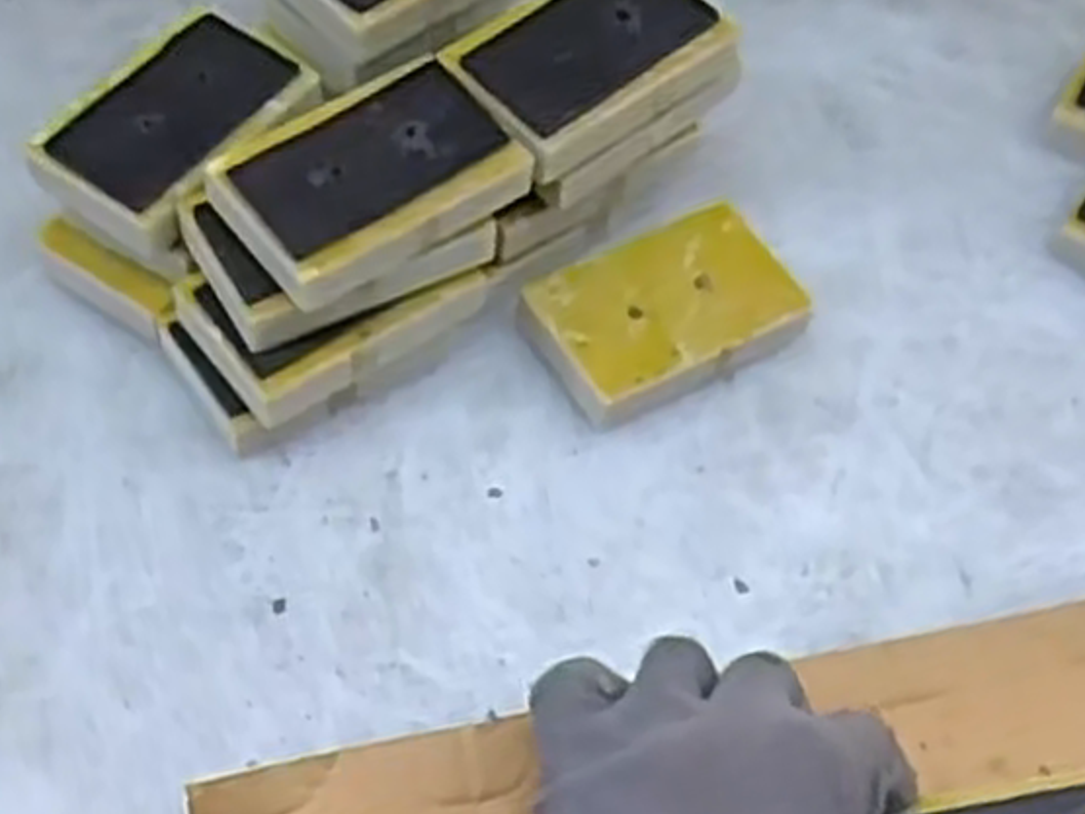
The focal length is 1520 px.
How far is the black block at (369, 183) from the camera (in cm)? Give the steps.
Edge pixels: (244, 244), (490, 112)
Actual span ≈ 7.9 cm
Apparent span = √((490 - 244)² + (244 - 112)²) = 279 px
Depth = focal length · actual span / apparent span = 1520 · 7.9 / 279 = 43.0 cm
